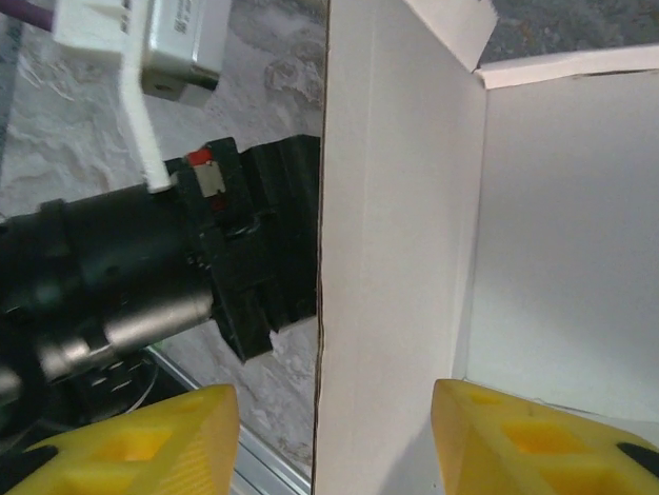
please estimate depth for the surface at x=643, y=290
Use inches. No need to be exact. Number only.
9

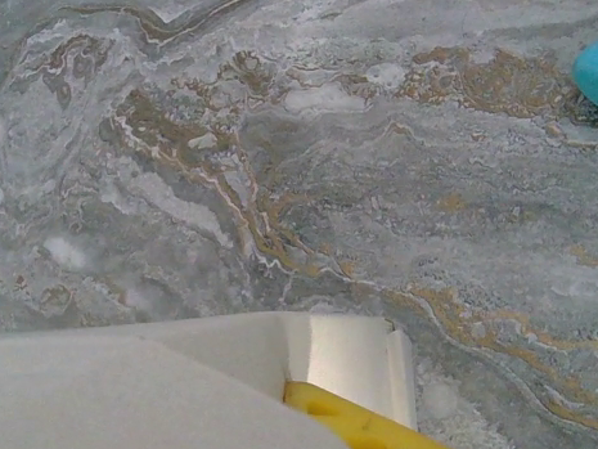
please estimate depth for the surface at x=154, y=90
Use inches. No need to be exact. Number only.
11

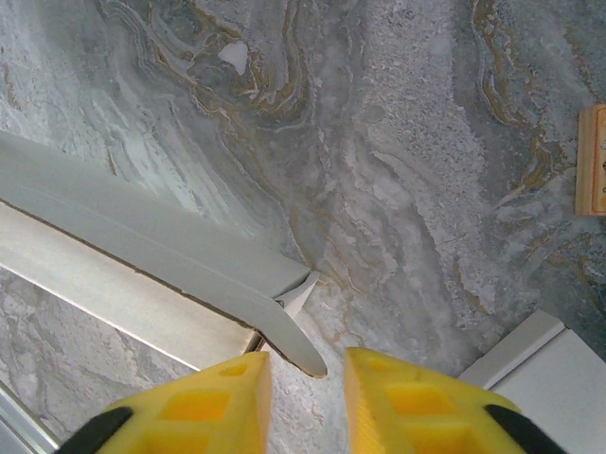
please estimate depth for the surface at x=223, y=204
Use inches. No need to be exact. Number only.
10

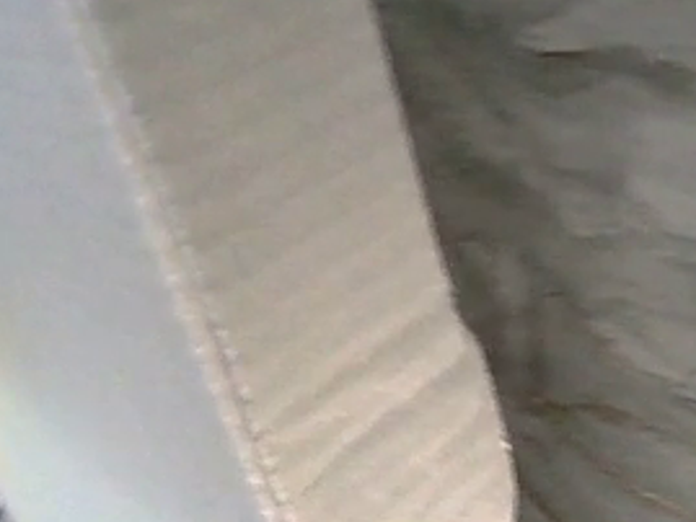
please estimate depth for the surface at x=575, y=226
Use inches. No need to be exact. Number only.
5

